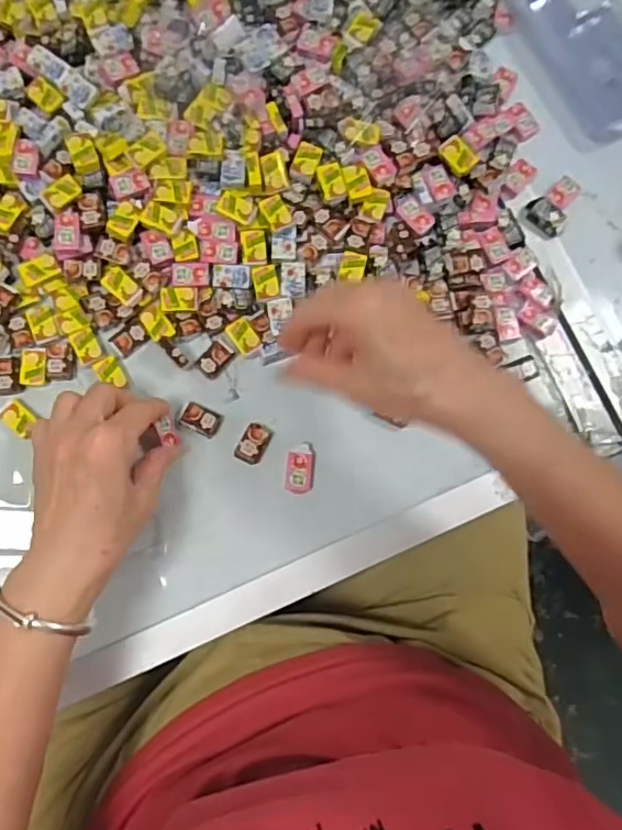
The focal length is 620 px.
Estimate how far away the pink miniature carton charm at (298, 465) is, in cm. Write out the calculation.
Edges: (302, 443), (298, 494)
Actual span ≈ 3.6 cm
Span in pixels = √((302 - 298)² + (494 - 443)²) = 51 px
Depth = focal length × actual span / span in pixels = 620 × 3.6 / 51 = 43.8 cm
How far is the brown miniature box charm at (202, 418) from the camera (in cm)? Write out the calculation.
Edges: (180, 411), (219, 429)
Actual span ≈ 2.9 cm
Span in pixels = √((219 - 180)² + (429 - 411)²) = 43 px
Depth = focal length × actual span / span in pixels = 620 × 2.9 / 43 = 41.8 cm
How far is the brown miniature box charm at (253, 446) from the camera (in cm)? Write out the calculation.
Edges: (263, 424), (243, 462)
Actual span ≈ 3.0 cm
Span in pixels = √((263 - 243)² + (462 - 424)²) = 43 px
Depth = focal length × actual span / span in pixels = 620 × 3.0 / 43 = 43.3 cm
